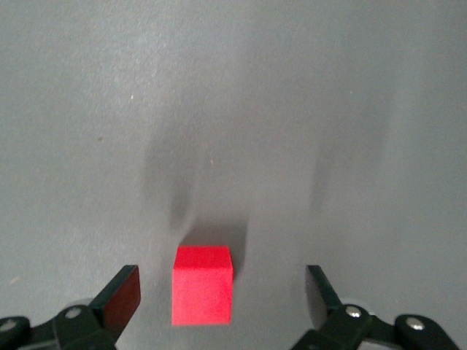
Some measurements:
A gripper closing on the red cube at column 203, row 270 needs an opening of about 0.033 meters.
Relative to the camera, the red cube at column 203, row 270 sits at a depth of 0.157 meters.
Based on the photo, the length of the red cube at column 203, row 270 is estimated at 0.048 meters.
